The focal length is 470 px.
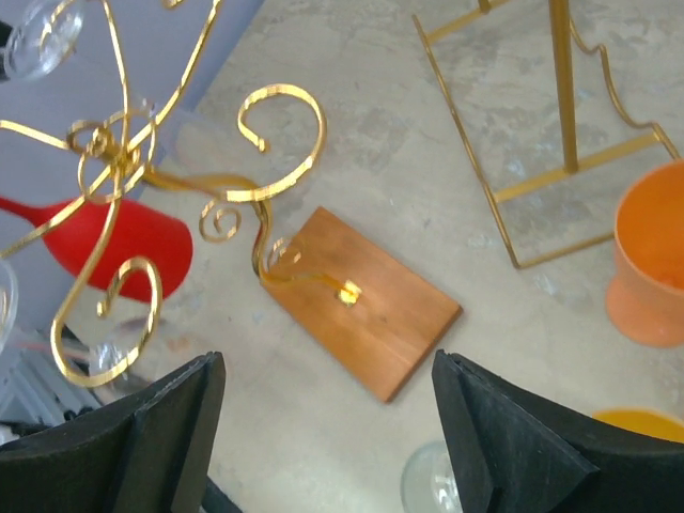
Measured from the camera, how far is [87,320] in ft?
2.32

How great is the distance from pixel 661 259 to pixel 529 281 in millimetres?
130

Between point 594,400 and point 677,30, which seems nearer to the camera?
point 594,400

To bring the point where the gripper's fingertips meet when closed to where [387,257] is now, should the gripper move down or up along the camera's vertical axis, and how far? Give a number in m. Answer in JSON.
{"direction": "up", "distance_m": 0.027}

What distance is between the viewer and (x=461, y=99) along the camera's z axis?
55.0cm

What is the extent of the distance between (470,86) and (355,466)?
0.44 metres

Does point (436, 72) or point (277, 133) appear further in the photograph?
point (277, 133)

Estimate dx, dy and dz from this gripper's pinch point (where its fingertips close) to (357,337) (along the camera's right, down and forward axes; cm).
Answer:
(2.0, 5.5, 33.2)

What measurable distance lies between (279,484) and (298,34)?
631mm

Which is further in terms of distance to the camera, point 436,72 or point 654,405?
point 436,72

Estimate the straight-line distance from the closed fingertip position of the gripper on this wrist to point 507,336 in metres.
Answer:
0.33

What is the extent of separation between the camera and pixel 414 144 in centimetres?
55.6

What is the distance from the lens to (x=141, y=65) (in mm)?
704

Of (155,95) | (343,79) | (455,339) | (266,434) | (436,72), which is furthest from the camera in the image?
(155,95)

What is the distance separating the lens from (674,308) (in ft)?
0.90

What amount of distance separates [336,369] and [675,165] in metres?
0.35

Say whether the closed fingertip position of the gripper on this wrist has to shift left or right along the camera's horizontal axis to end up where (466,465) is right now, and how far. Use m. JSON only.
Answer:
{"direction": "right", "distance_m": 0.034}

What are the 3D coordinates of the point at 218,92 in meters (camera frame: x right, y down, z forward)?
(-0.202, -0.268, 0.757)

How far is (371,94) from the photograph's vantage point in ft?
2.01

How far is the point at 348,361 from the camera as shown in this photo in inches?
18.68

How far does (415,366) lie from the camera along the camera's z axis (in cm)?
44.7

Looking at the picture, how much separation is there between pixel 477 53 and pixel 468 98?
0.07 meters

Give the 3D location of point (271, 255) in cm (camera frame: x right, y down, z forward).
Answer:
(-8.8, 0.0, 58.1)

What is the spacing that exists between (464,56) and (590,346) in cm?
37.0

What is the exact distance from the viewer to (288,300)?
1.751ft

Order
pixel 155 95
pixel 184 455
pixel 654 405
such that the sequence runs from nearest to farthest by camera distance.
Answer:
pixel 184 455 < pixel 654 405 < pixel 155 95

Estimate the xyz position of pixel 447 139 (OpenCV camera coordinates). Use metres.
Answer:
(0.121, -0.135, 0.539)
